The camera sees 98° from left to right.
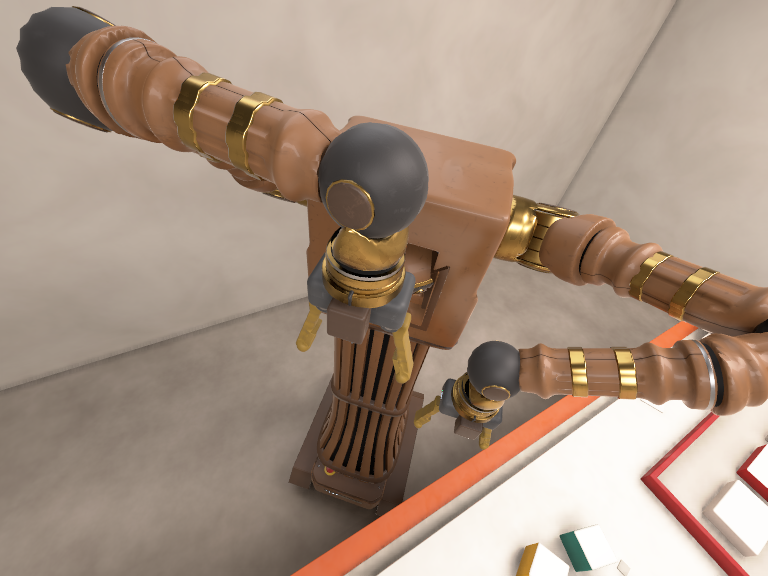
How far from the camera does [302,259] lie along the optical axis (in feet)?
6.253

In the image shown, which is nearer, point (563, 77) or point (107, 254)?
point (107, 254)

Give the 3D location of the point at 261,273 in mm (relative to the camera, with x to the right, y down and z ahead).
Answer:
(-670, -79, 1828)

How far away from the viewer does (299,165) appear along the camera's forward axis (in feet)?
0.680

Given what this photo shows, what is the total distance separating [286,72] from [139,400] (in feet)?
5.217

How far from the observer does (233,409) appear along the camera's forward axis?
1.611 metres

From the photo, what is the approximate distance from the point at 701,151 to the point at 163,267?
10.101 ft

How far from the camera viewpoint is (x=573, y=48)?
1818 mm

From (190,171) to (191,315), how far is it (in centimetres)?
82.4

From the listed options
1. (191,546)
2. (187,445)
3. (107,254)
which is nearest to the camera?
(191,546)

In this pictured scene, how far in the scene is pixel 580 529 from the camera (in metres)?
0.651

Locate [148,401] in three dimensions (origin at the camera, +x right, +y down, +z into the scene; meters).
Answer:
(-1.119, 0.539, 1.589)

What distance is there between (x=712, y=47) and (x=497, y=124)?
4.138 feet

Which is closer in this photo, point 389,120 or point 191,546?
point 191,546

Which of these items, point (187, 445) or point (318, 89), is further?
point (187, 445)

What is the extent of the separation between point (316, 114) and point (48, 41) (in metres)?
0.232

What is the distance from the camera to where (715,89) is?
1916 millimetres

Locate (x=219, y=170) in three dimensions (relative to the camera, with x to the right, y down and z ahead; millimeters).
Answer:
(-664, -474, 1348)

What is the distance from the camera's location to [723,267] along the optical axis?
83.00 inches

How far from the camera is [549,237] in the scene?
0.508 m

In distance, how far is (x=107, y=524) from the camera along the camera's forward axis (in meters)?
1.267

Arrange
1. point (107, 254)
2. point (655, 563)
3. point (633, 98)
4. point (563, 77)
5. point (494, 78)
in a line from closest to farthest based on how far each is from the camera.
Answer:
point (655, 563)
point (107, 254)
point (494, 78)
point (563, 77)
point (633, 98)

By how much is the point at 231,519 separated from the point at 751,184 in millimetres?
3138
